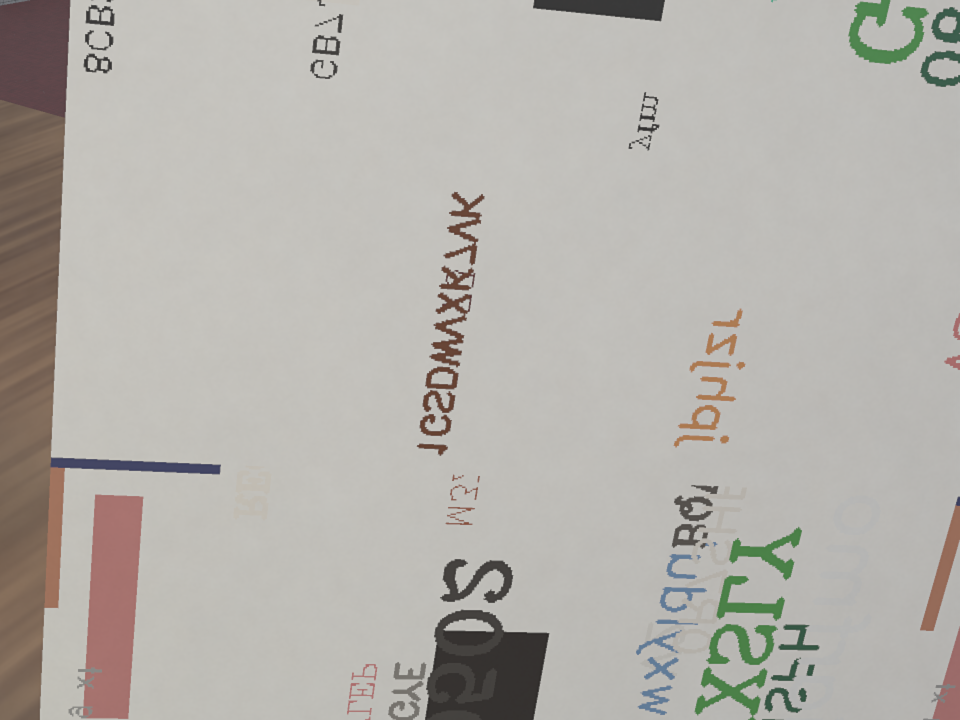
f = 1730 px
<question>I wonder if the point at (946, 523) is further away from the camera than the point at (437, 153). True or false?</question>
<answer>true</answer>
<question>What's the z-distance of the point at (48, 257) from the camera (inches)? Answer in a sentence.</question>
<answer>Along the camera's viewing axis, the point at (48, 257) is 22.2 inches out.</answer>
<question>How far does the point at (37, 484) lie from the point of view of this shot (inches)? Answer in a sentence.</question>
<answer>The point at (37, 484) has a depth from the camera of 16.9 inches.</answer>
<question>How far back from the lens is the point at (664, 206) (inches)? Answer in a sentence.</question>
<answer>In this image, the depth of the point at (664, 206) is roughly 8.5 inches.</answer>
